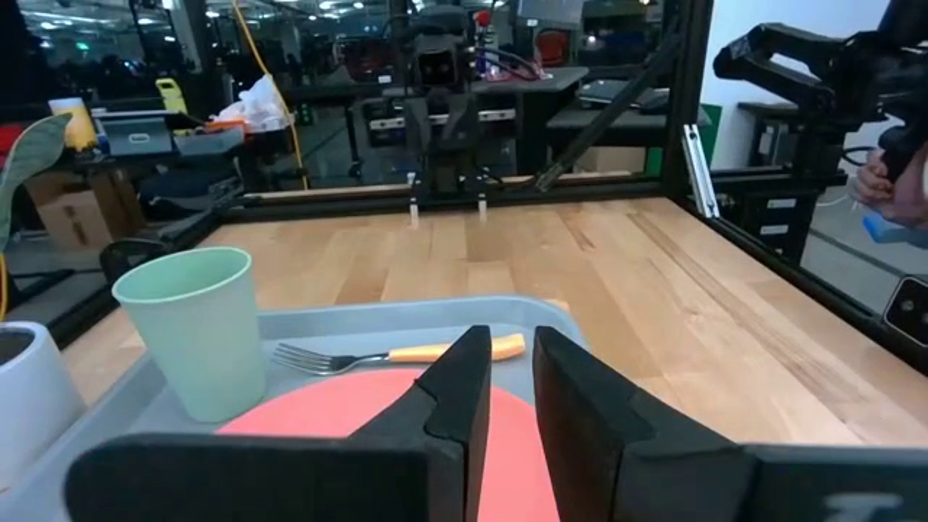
<question>whats the distance gripper tips -> the pale mint-green cup at 184,296
[centimetres] Just the number.</question>
<answer>24.9</answer>
<question>Before grasping the orange-handled fork at 316,363, should you move the gripper right? (Y/N)</question>
<answer>N</answer>
<question>Going 10 centimetres along the direction the fingers point: short of the orange-handled fork at 316,363 still? (Y/N)</question>
<answer>Y</answer>
